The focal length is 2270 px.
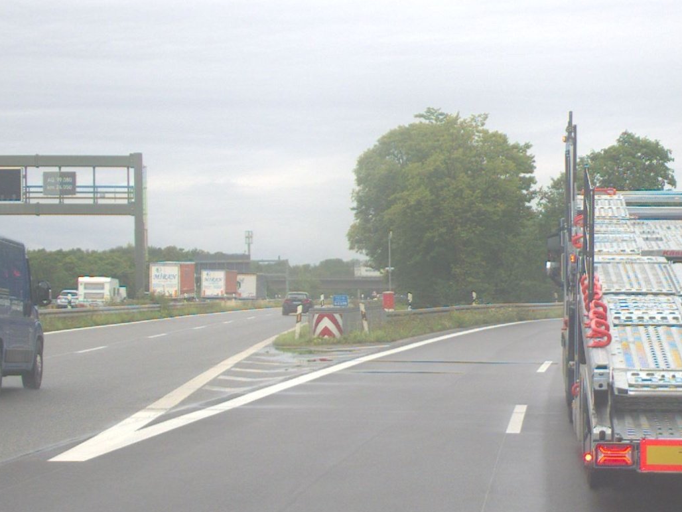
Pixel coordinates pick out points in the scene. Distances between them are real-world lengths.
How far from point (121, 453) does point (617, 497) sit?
27.3ft

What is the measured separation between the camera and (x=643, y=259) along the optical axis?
22.2 m

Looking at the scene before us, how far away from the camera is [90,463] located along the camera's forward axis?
781 inches

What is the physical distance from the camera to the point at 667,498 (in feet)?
43.6

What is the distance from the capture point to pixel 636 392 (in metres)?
14.0

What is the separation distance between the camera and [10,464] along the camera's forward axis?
64.5 ft

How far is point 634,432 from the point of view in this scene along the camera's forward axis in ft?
43.7

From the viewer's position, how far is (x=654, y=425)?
47.9 ft

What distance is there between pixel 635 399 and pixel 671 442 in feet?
1.08

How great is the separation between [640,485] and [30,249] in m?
18.7

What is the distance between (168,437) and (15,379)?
379 inches

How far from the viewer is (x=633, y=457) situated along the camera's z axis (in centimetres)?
1352

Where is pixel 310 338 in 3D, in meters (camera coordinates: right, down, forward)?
(-0.81, 2.20, 61.11)

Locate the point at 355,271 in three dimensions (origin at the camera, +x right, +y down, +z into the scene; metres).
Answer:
(0.45, 0.49, 72.47)

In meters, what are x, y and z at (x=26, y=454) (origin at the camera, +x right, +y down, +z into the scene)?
(-2.85, 1.78, 20.67)

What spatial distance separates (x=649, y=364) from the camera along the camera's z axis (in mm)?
14834
